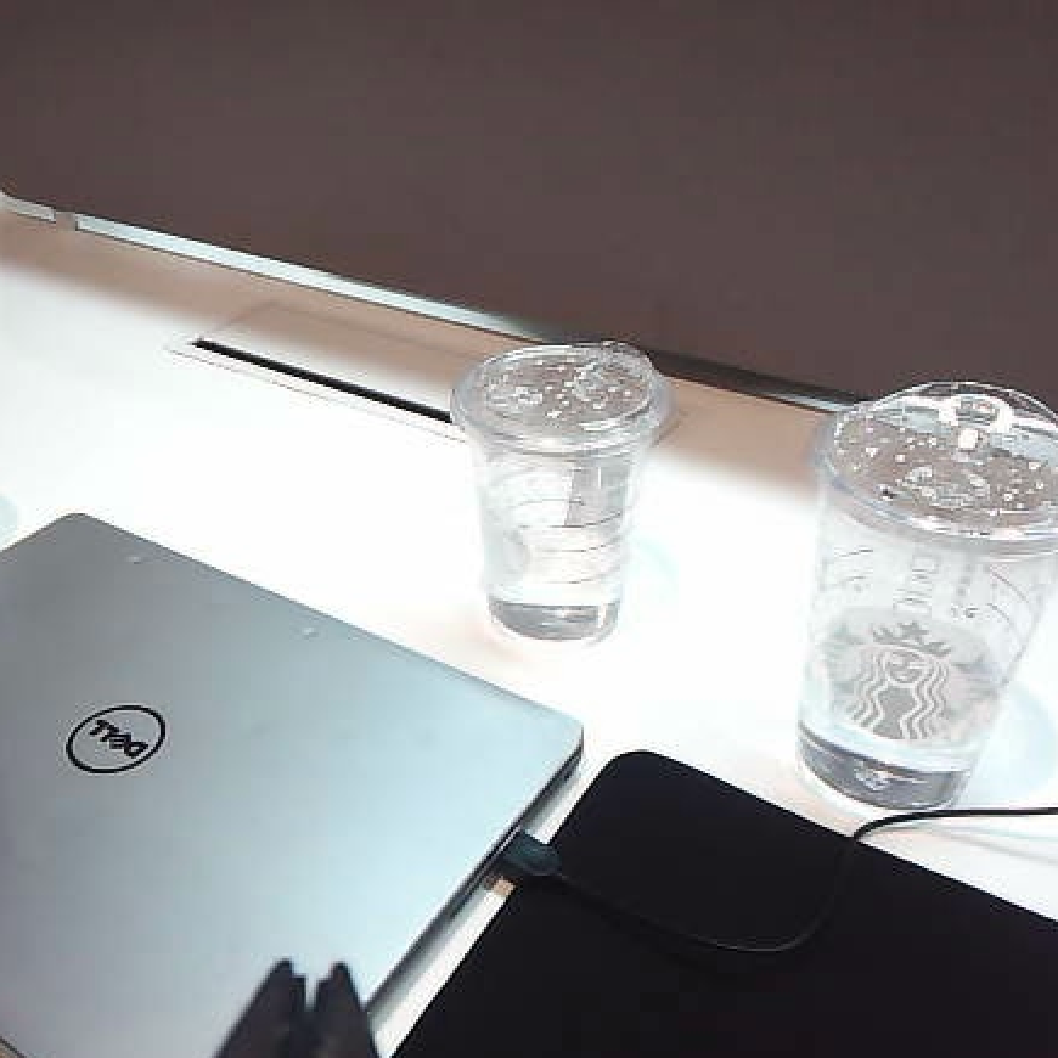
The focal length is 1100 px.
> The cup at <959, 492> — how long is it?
164 millimetres
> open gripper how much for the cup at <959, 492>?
79 millimetres
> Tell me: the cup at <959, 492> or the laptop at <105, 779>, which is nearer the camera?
the cup
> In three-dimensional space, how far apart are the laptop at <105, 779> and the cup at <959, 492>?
332 millimetres
